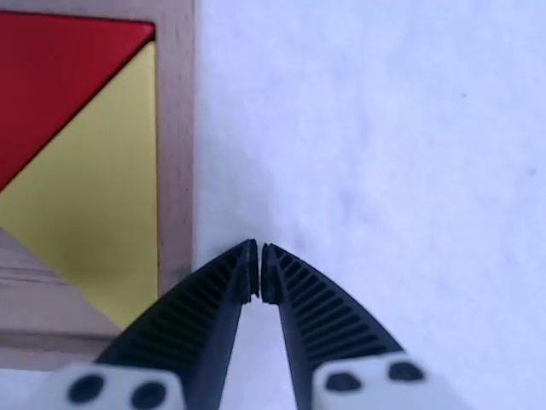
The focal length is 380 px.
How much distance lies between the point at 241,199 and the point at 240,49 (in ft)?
0.14

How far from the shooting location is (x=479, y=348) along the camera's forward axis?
13.4 cm

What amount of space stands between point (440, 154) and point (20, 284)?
0.450 ft

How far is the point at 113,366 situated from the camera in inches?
3.09

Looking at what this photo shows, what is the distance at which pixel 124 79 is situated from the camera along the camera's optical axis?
95 millimetres

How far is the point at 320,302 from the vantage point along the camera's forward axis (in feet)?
0.32

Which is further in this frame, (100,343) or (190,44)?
(100,343)

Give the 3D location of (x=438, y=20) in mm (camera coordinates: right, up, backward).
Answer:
(39, 47, -98)

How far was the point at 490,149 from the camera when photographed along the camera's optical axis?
10.9cm

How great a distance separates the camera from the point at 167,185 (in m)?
0.10

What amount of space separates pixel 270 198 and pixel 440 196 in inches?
2.00

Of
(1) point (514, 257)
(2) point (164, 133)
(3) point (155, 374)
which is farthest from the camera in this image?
(1) point (514, 257)

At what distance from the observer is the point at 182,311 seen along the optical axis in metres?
0.09

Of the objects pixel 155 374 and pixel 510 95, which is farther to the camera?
pixel 510 95

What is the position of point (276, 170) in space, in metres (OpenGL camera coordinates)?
(-0.002, 0.010, -0.112)

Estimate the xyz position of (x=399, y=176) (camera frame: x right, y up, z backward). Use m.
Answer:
(0.034, 0.008, -0.112)

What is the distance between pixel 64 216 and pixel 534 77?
0.438 feet

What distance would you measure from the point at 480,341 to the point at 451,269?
0.03 m

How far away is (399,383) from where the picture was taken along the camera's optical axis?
7.1 centimetres

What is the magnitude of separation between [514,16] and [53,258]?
0.465ft

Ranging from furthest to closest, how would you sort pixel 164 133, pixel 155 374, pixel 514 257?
pixel 514 257, pixel 164 133, pixel 155 374

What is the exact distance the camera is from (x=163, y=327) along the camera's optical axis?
90 mm

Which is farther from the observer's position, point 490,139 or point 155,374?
point 490,139
